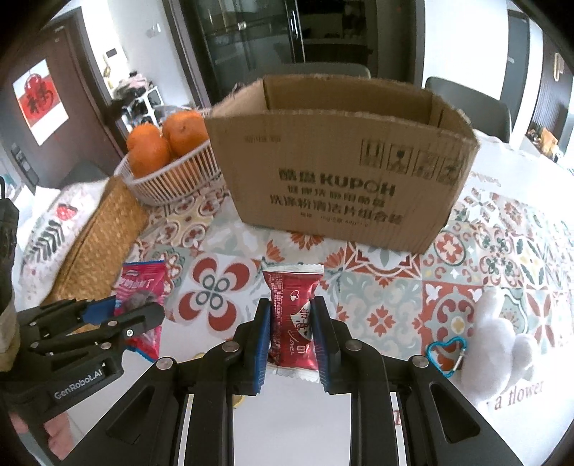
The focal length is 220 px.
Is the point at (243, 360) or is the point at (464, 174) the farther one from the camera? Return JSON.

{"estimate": "point at (464, 174)"}

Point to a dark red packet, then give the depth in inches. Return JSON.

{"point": [292, 315], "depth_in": 4.2}

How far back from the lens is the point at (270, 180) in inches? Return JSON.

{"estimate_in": 8.0}

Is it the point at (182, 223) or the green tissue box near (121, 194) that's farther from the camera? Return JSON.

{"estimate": null}

